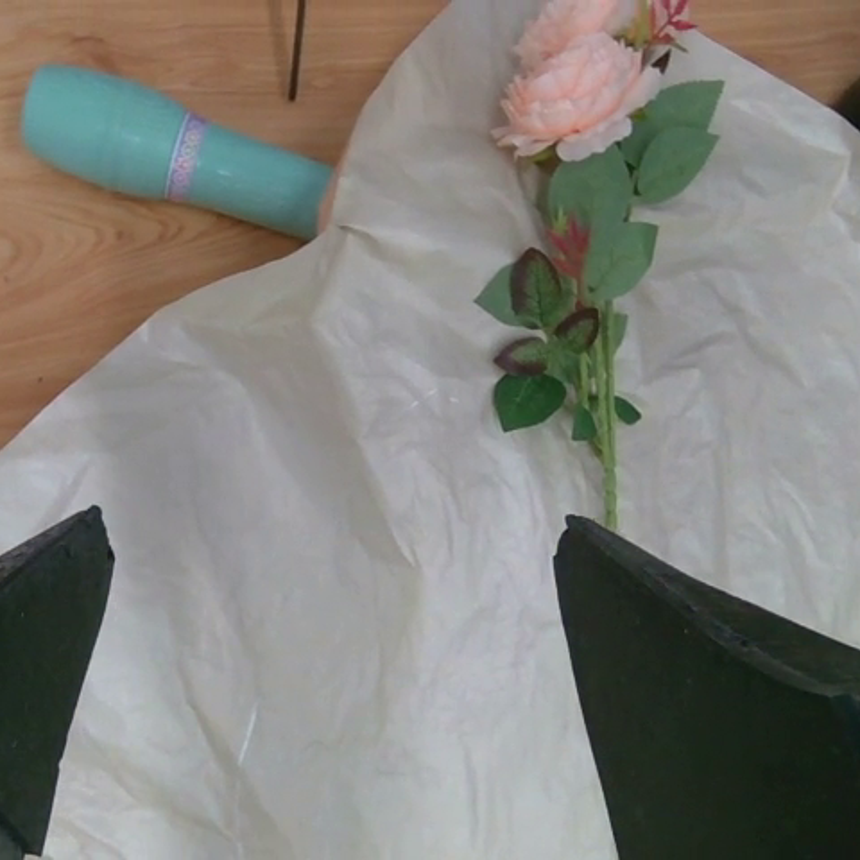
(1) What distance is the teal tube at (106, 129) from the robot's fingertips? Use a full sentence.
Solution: Measured from the fingertips, the teal tube at (106, 129) is 22.8cm away.
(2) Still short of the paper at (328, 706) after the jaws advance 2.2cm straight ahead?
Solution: yep
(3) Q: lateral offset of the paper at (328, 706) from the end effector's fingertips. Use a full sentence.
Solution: The lateral offset of the paper at (328, 706) from the gripper fingertips is 0.4cm left.
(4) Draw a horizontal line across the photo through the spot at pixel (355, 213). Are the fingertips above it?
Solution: Nope.
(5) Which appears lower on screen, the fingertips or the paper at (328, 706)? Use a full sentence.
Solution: In the image, the paper at (328, 706) appears lower than the fingertips.
